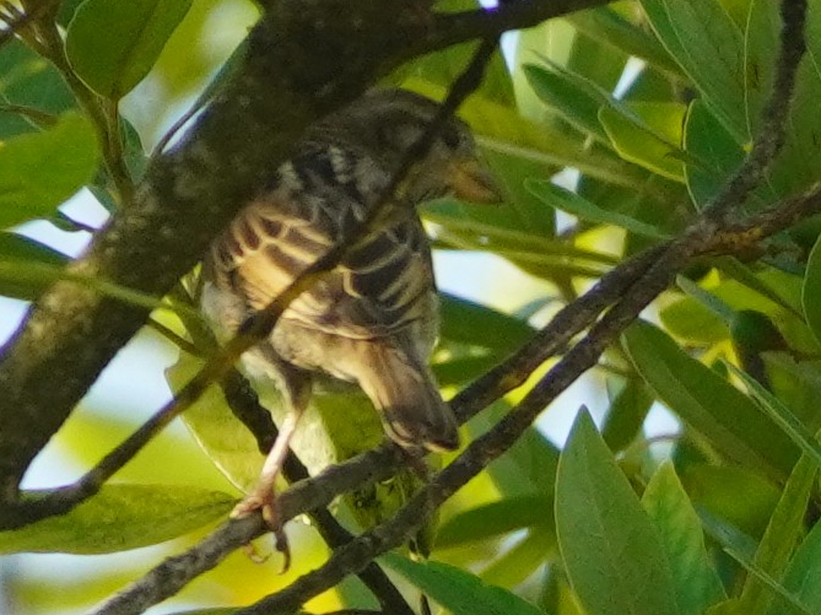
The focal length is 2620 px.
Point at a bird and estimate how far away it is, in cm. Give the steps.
Position in the image: (366, 280)
Edges: (277, 527), (392, 88)
Span in pixels = √((392 - 277)² + (527 - 88)²) = 454 px
Actual span ≈ 14.8 cm
Distance = focal length × actual span / span in pixels = 2620 × 14.8 / 454 = 85.4 cm
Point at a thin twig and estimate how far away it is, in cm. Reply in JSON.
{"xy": [322, 513], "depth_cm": 64.1}
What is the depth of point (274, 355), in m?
0.845
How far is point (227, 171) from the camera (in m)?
0.550
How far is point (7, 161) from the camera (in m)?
0.464
